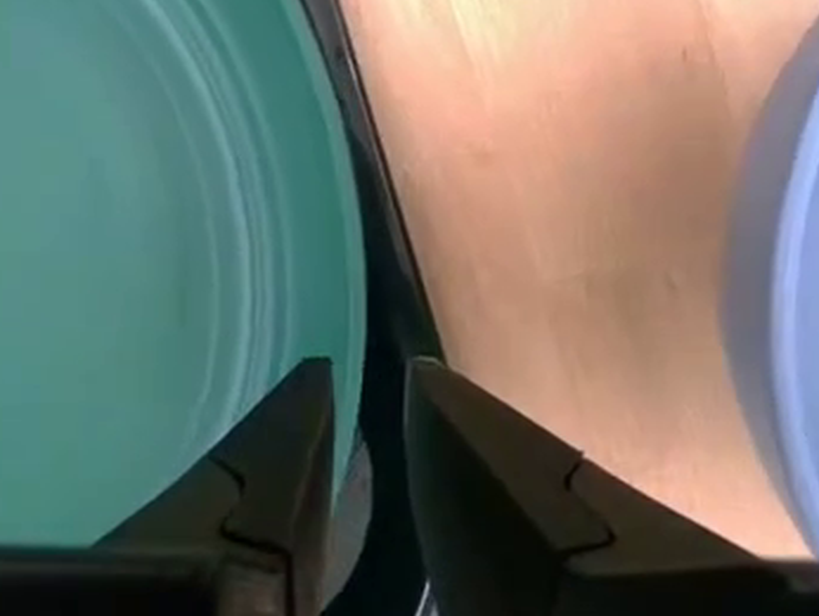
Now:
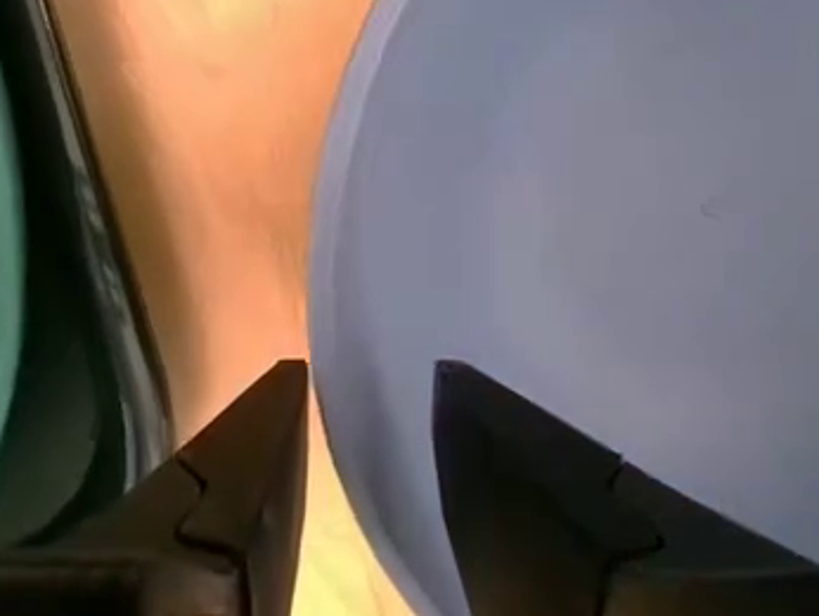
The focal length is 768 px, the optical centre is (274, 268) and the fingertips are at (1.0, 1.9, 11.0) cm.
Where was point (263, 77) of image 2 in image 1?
[535, 159]
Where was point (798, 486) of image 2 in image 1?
out of view
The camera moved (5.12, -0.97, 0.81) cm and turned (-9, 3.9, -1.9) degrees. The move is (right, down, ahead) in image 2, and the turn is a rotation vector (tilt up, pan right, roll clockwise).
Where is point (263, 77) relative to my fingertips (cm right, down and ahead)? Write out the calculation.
Same point in image 1: (535, 159)
Lens distortion: small
Without the rotation = (535, 159) rotated by (9, -3.9, 1.9) degrees = (491, 44)
Shift in x = 491 - 263 = 228 px
Pixels from centre = 491 - 274 = 217 px
Depth = (focal length * move right - pixels from centre * move ahead) / shift = (768 * 5.12 - 217 * 0.81) / 228 = (3932.16 - 175.77) / 228 = 3756.39 / 228 = 16.5 cm
Right of the camera = (x - centre x) * depth / focal length = (263 - 274) * 16.5 / 768 = -0.2 cm
Down from the camera = (y - centre y) * depth / focal length = (77 - 268) * 16.5 / 768 = -4.1 cm
From the fingertips = (right, down, depth) - fingertips = (-0.2, -4.1, 16.5) - (1.0, 1.9, 11.0) = (-1.2, -6.0, 5.5) cm
Between the fingers? no
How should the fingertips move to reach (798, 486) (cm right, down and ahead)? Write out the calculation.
Same point in image 1: out of view, so can't triangulate
Estimated depth: about 14.3 cm
Right of the camera = (x - centre x) * depth / focal length = (798 - 274) * 14.3 / 768 = 9.8 cm
Down from the camera = (y - centre y) * depth / focal length = (486 - 268) * 14.3 / 768 = 4.1 cm
From the fingertips = (right, down, depth) - fingertips = (9.8, 4.1, 14.3) - (1.0, 1.9, 11.0) = (8.8, 2.2, 3.3) cm
Between the fingers? no
